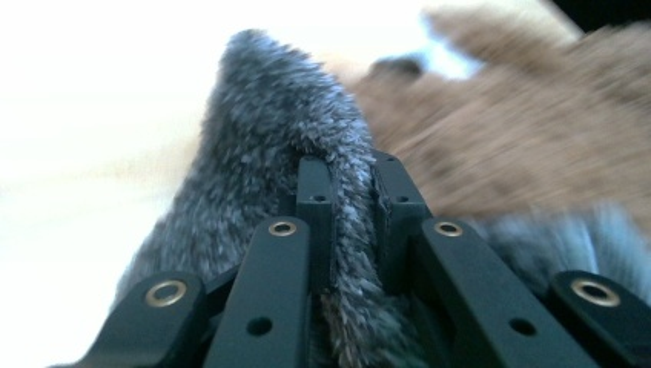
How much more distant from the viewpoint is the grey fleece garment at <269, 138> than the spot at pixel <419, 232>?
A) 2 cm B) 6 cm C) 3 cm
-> B
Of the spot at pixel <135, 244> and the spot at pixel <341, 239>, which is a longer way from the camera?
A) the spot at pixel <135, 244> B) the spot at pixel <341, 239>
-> A
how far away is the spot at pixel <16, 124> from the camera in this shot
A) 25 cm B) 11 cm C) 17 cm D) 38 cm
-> C
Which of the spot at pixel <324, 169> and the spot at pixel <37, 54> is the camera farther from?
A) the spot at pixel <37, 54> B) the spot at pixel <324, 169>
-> A
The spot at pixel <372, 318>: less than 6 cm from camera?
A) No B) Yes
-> A
